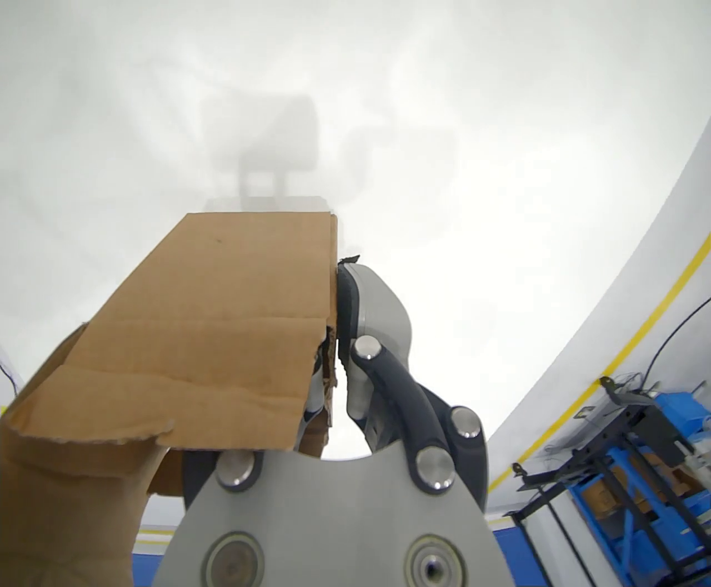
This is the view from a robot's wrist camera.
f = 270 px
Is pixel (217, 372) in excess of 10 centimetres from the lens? No.
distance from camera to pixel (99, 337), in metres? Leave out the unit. 0.072
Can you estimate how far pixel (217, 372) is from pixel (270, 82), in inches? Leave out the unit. 6.5
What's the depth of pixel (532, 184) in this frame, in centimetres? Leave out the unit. 19.2
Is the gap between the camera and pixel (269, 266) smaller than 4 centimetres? No.
